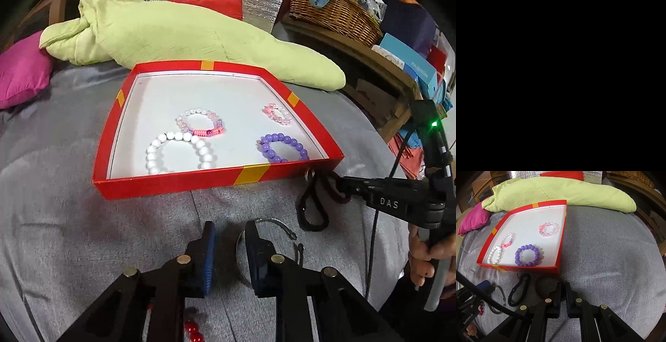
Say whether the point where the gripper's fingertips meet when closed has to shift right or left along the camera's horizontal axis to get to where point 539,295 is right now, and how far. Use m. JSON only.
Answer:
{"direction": "left", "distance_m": 0.037}

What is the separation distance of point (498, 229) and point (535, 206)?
0.174 meters

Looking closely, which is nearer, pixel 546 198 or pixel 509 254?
pixel 509 254

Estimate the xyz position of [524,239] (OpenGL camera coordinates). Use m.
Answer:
(-0.094, 0.061, -0.178)

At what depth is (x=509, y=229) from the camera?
8.50 inches

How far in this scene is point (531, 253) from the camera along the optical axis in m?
0.153

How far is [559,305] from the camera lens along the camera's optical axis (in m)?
0.075

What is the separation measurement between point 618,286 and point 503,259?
0.833 feet

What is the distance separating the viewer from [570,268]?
13.7 cm

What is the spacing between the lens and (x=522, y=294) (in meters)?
0.122

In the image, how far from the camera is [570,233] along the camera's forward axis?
0.581 feet

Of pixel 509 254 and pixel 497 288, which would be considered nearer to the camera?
pixel 497 288

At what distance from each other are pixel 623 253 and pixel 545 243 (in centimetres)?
17.7

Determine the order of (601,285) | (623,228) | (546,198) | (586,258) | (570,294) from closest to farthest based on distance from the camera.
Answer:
(570,294), (601,285), (586,258), (623,228), (546,198)

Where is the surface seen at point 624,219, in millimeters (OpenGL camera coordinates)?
(249, 175, -213)

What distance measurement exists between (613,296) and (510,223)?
37.6cm

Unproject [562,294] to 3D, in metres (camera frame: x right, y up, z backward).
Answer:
(0.000, -0.047, -0.118)

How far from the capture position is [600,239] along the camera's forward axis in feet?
0.543

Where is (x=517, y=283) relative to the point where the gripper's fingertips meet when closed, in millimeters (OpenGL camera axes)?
(-84, -1, 0)

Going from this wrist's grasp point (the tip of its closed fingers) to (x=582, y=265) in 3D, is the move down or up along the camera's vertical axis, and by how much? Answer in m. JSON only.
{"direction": "up", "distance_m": 0.034}

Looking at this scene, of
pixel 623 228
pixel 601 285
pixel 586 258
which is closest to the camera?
pixel 601 285

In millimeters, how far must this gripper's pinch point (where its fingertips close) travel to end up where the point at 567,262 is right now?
41

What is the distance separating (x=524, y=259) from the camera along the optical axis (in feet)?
0.489

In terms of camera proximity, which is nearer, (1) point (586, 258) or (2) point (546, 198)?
(1) point (586, 258)

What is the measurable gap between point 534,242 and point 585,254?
4.36 inches

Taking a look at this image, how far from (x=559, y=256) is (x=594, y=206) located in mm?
286

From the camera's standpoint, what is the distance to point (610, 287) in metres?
0.116
